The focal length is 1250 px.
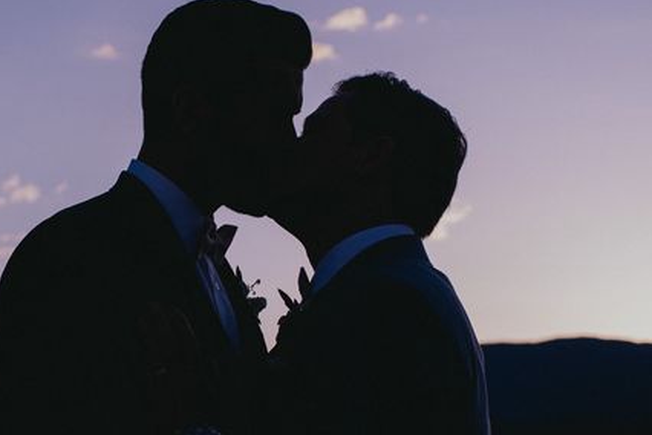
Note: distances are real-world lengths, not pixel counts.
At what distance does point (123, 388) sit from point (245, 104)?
0.92m

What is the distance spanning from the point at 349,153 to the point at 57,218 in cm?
85

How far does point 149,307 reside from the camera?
8.30ft

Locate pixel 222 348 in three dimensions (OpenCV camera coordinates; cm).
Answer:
(-24, 31, 296)

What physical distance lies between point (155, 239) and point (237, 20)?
60 centimetres

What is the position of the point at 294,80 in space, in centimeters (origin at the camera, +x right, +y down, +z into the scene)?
(-8, -35, 318)

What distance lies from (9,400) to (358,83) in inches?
54.7

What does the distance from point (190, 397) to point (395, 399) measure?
0.45m

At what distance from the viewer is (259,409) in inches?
114

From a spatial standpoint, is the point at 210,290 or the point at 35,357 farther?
the point at 210,290

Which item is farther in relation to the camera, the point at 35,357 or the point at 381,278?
the point at 381,278

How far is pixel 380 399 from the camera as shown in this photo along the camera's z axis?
2750 millimetres

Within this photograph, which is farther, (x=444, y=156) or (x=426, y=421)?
(x=444, y=156)

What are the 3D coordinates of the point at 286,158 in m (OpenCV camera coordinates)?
(-0.10, -0.15, 3.20)

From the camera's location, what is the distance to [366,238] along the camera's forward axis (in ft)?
10.2

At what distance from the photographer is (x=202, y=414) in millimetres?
2731

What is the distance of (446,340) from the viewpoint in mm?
2848

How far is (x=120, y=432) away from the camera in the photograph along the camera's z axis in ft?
7.92

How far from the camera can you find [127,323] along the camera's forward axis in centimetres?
249

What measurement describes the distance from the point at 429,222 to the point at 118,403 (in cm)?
118

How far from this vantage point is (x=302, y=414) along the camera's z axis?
110 inches
